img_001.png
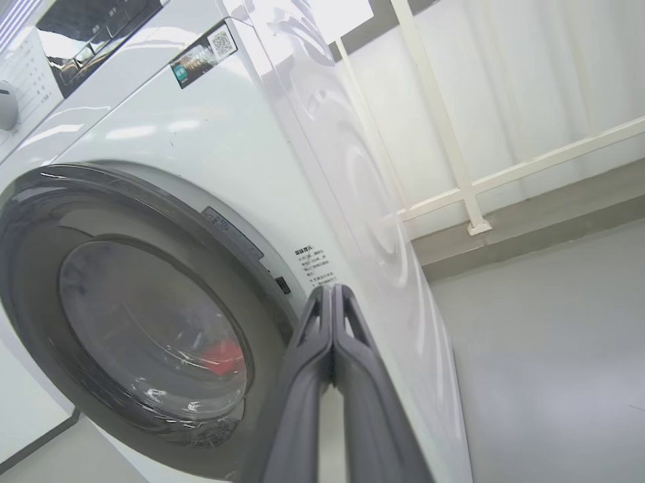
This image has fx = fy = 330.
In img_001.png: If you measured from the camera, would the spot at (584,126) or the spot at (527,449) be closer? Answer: the spot at (527,449)
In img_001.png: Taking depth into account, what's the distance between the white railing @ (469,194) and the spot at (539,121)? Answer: roughly 33 cm
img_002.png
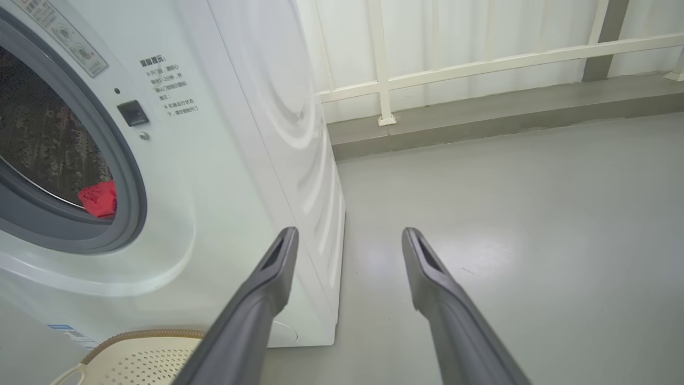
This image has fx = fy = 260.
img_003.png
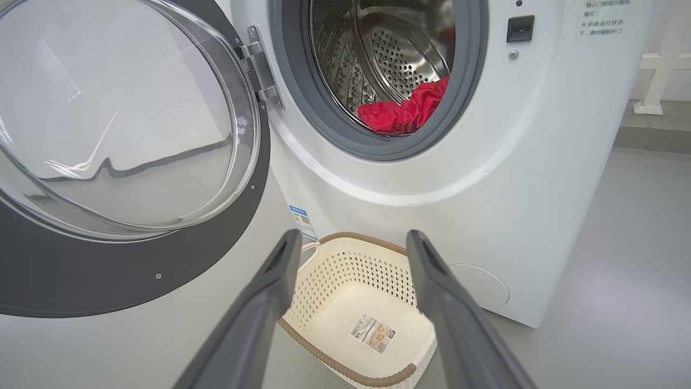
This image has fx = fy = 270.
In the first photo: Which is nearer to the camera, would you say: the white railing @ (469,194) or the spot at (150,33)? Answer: the spot at (150,33)
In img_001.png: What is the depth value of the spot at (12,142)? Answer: roughly 40 cm
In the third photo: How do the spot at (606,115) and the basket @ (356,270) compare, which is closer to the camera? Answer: the spot at (606,115)
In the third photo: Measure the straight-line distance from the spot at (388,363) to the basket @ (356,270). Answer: roughly 21 cm
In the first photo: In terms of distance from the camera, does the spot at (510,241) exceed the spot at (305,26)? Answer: yes
